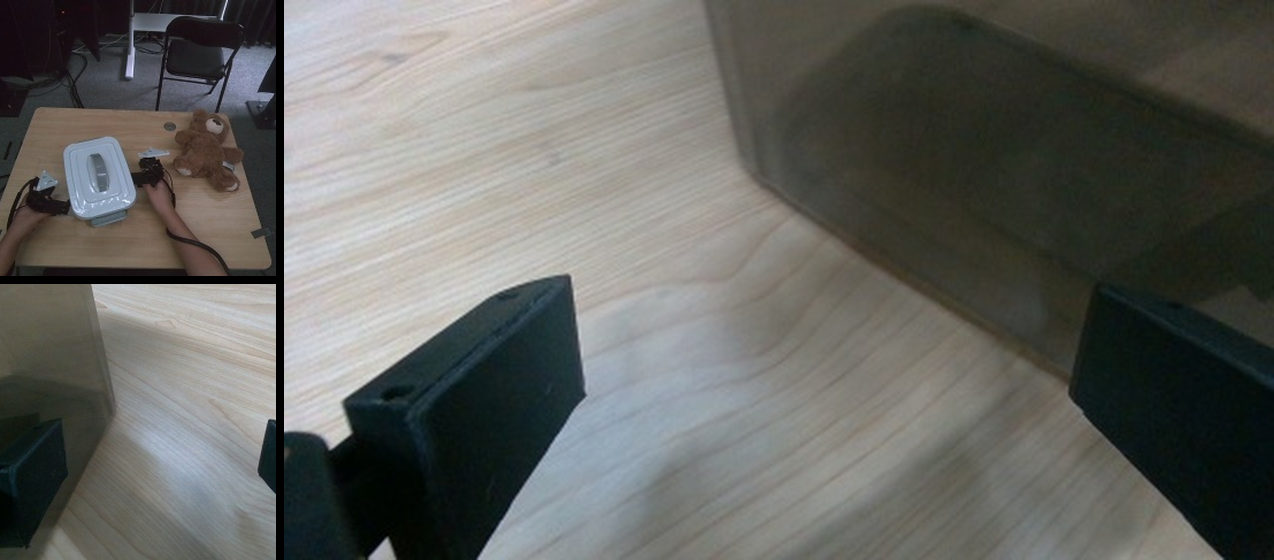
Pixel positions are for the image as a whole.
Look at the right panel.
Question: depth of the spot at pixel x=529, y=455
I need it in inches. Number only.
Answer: 2.8

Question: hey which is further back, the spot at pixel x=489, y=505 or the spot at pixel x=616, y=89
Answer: spot at pixel x=616, y=89

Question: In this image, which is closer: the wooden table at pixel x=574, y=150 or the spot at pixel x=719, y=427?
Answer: spot at pixel x=719, y=427

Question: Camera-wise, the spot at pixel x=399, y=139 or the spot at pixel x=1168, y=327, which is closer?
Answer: spot at pixel x=1168, y=327

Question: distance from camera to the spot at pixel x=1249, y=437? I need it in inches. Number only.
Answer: 2.4

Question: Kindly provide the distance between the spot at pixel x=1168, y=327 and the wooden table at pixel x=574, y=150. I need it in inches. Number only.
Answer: 6.5

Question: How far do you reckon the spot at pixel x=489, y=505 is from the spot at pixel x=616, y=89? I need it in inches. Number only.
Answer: 6.1

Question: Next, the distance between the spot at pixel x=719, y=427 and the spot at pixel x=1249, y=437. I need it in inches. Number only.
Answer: 3.8

